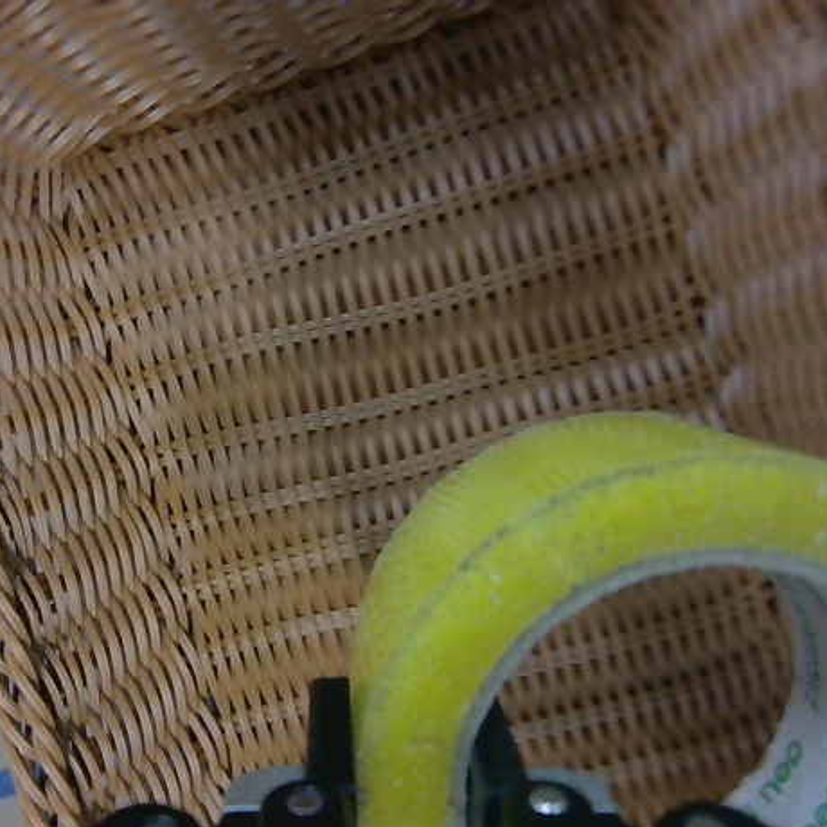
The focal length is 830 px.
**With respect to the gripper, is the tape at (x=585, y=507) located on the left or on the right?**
Right

